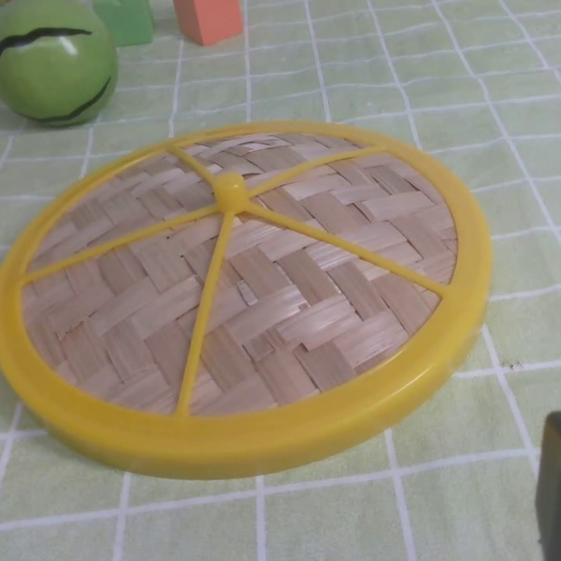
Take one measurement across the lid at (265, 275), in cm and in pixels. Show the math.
Real span ≈ 20.7 cm
Edge pixels: (19, 305), (489, 249)
Span in pixels = √((489 - 19)² + (305 - 249)²) = 473 px
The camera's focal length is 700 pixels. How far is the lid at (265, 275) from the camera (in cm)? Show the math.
Depth = focal length × real span / span in pixels = 700 × 20.7 / 473 = 30.6 cm
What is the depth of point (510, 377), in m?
0.28
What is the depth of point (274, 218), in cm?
32.6
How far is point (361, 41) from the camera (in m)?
0.52
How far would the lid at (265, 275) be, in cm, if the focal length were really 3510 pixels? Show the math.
Depth = focal length × real span / span in pixels = 3510 × 20.7 / 473 = 153.6 cm
